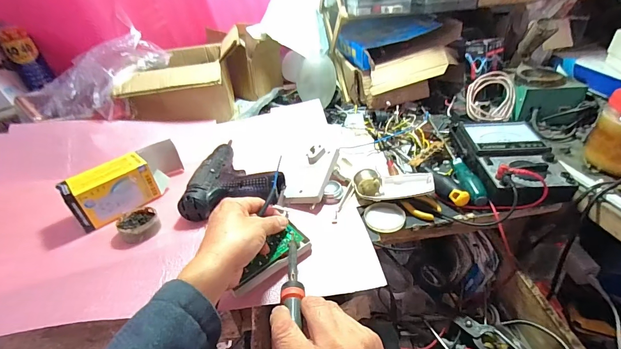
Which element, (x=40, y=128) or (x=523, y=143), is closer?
(x=523, y=143)

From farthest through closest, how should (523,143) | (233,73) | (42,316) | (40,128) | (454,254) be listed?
1. (233,73)
2. (40,128)
3. (454,254)
4. (523,143)
5. (42,316)

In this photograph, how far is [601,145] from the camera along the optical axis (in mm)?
475

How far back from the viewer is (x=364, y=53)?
66.5cm

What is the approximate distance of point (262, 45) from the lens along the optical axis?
0.727 m

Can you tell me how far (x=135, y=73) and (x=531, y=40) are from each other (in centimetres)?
75.1

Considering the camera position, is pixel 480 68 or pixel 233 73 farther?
pixel 233 73

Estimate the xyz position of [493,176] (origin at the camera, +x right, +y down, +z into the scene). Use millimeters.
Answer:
(255, 3, 459)

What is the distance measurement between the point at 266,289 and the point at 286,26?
1.947 feet

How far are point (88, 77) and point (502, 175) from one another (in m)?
0.755

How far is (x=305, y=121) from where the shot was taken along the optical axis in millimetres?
678

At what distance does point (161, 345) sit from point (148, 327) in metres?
0.017

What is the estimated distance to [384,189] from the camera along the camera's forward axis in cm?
50.0

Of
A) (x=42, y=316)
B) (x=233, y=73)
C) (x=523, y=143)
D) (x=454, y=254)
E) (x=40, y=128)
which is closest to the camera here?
(x=42, y=316)

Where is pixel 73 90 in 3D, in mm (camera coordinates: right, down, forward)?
(-472, -168, 657)

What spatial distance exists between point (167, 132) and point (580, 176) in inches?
28.20

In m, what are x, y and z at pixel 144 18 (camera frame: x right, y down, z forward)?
(-0.377, -0.354, 0.750)

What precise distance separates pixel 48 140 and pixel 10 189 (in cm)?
10.6

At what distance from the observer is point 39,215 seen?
1.764ft

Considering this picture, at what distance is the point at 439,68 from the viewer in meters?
0.672

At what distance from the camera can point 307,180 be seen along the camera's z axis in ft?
1.688

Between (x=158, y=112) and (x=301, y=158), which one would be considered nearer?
(x=301, y=158)

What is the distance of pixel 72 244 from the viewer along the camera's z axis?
0.480 meters
